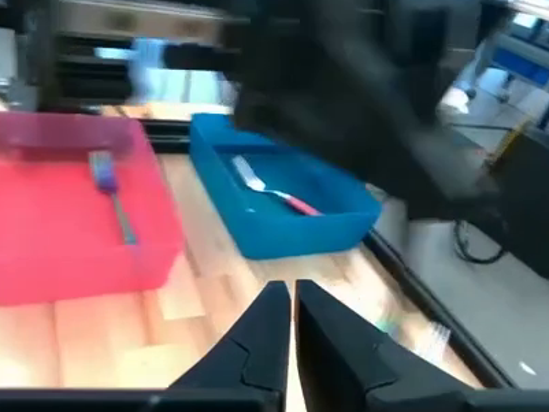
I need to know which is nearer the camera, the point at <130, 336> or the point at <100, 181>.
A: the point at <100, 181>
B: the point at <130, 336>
B: the point at <130, 336>
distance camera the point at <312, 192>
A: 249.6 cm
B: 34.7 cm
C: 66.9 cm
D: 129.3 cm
C: 66.9 cm
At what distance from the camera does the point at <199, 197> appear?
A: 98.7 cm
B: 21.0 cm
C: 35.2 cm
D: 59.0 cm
D: 59.0 cm
